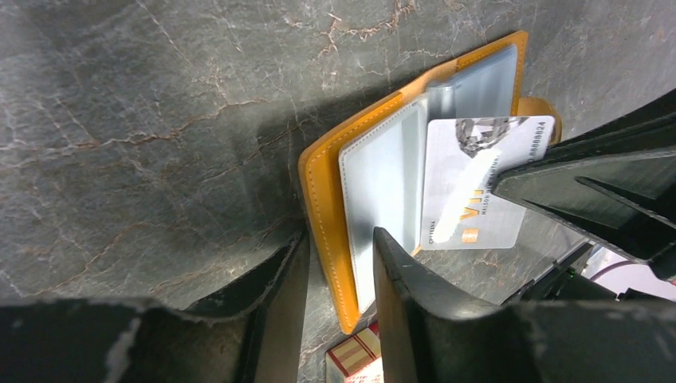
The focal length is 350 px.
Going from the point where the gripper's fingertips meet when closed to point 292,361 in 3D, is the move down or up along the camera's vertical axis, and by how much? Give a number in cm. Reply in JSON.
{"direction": "down", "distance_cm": 2.8}

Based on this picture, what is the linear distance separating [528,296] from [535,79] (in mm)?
303

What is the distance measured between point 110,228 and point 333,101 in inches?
3.38

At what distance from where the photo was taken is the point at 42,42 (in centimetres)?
7.8

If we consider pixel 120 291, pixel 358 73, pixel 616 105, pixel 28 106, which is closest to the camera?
pixel 28 106

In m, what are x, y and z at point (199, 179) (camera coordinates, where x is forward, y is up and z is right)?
(0.113, 0.004, -0.047)

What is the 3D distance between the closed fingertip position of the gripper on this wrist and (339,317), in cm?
4.8

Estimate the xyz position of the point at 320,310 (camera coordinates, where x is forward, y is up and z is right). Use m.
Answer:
(0.181, -0.062, -0.012)

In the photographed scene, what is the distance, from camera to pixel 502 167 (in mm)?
167

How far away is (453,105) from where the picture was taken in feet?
0.529

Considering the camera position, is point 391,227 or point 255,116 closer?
point 255,116

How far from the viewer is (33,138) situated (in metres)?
0.083

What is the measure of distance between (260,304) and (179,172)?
0.058 meters

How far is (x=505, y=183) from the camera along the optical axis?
0.540ft

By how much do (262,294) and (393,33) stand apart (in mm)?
111

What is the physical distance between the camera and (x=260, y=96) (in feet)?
0.374

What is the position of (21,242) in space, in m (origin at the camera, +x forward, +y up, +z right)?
(0.090, -0.013, -0.085)

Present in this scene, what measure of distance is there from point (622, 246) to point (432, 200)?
0.305 feet

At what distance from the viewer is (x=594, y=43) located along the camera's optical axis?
0.254 metres

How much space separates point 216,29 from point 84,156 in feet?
0.164

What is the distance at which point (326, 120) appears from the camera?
0.440ft

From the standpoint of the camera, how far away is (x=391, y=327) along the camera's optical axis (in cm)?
8.5

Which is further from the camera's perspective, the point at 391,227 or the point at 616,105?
the point at 616,105

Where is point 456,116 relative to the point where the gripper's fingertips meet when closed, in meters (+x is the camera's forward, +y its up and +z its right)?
(0.016, 0.055, 0.056)

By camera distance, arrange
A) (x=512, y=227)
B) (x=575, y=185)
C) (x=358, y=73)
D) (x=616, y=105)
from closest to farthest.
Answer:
(x=358, y=73), (x=575, y=185), (x=512, y=227), (x=616, y=105)

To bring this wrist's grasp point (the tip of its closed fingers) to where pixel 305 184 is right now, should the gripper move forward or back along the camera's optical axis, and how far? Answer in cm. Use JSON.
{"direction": "back", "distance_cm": 2.7}

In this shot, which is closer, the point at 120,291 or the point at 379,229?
the point at 120,291
